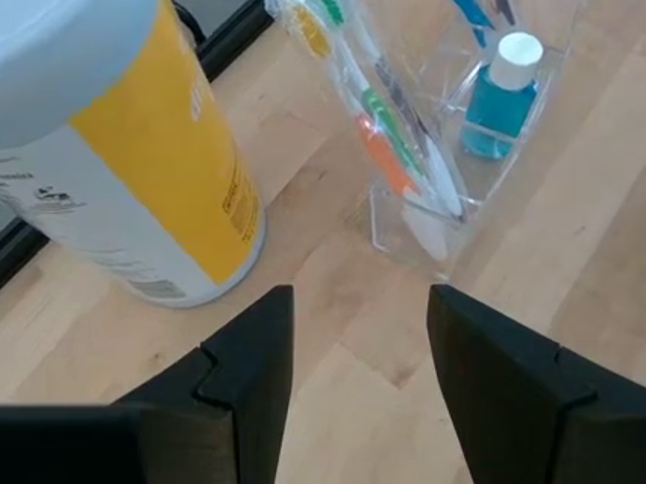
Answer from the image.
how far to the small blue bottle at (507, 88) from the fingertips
About 20.1 cm
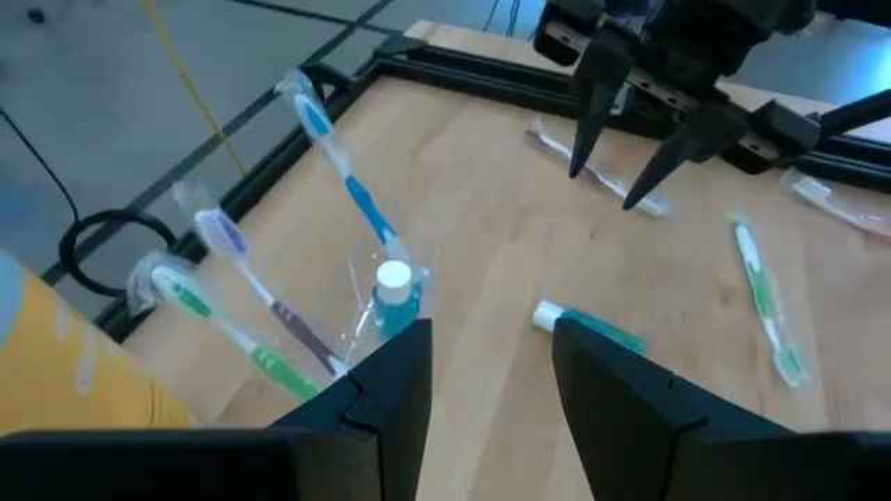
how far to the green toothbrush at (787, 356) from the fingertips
About 37.3 cm
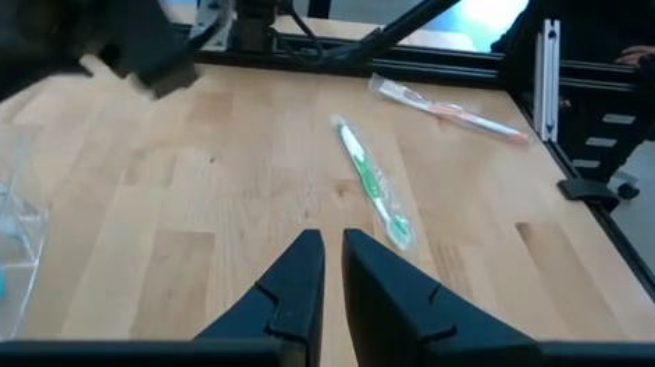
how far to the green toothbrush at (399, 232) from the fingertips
About 30.6 cm
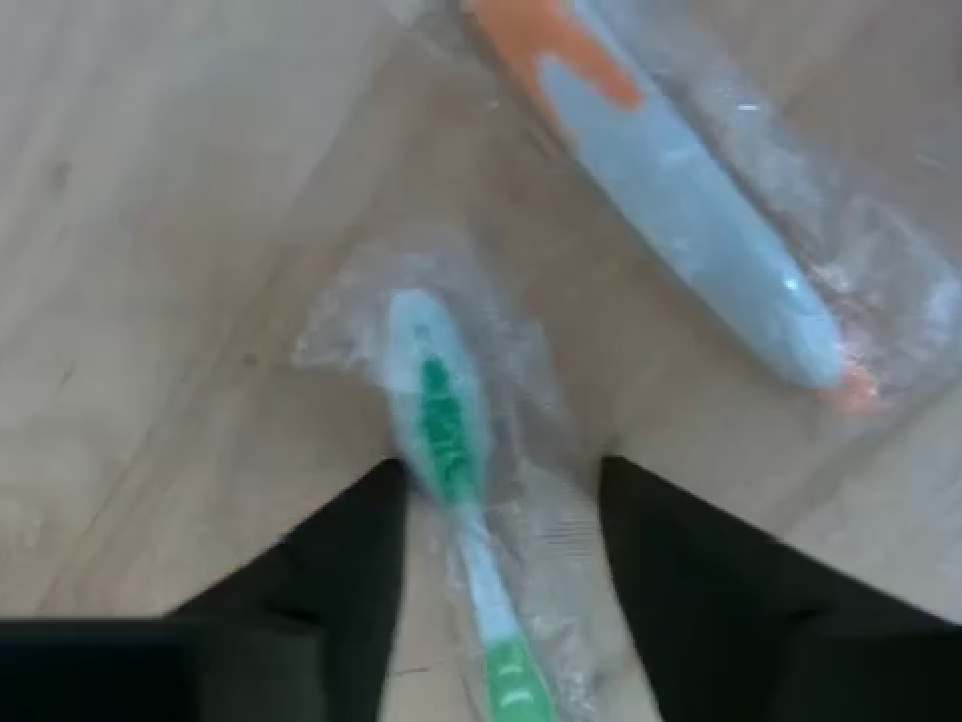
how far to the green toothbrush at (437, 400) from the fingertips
About 2.0 cm
